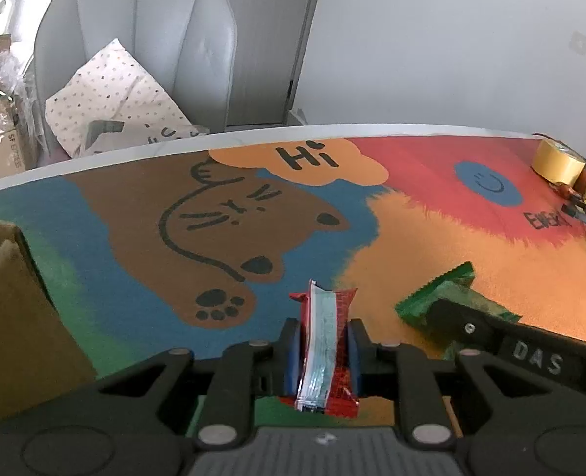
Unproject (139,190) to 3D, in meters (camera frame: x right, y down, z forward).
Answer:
(-0.118, -0.036, 0.262)

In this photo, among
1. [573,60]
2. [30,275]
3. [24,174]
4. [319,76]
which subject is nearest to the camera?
[30,275]

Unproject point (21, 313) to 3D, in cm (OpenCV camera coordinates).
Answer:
(-7.6, 2.0, 7.9)

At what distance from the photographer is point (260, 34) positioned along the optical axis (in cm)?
159.9

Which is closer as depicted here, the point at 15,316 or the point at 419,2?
the point at 15,316

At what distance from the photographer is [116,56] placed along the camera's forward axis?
653 millimetres

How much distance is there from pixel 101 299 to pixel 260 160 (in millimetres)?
187

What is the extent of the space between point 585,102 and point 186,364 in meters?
0.984

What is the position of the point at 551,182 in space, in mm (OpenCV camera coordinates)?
(373, -83, 430)

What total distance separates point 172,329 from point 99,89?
684 mm

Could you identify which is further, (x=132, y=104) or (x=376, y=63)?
(x=376, y=63)

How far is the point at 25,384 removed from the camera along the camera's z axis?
76 mm

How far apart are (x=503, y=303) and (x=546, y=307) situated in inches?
1.89

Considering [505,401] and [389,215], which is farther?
[389,215]

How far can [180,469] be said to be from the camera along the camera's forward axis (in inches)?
1.95

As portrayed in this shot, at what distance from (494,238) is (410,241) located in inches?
3.70

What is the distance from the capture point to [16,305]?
0.077 metres

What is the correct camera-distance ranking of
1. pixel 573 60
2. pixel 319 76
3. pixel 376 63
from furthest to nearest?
pixel 319 76
pixel 376 63
pixel 573 60

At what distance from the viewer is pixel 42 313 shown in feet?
0.295

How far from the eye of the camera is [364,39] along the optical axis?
1325mm

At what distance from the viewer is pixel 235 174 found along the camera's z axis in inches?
11.67

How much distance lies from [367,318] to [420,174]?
0.676 feet

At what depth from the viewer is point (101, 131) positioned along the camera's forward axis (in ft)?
2.038
